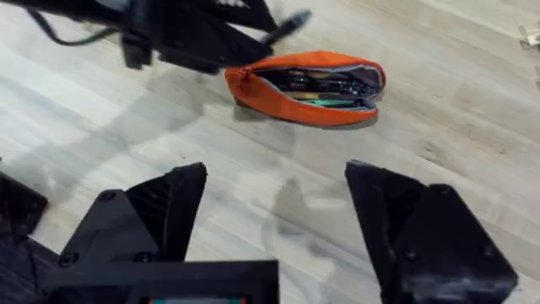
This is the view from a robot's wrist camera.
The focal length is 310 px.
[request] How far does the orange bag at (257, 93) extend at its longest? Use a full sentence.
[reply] The physical length of the orange bag at (257, 93) comes to roughly 22.0 centimeters.
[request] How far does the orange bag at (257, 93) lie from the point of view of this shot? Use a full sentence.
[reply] From where the picture was taken, the orange bag at (257, 93) is about 43.0 centimeters away.
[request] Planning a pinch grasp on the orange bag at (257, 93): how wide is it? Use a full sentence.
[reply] The real-world width of the orange bag at (257, 93) is close to 9.6 centimeters.
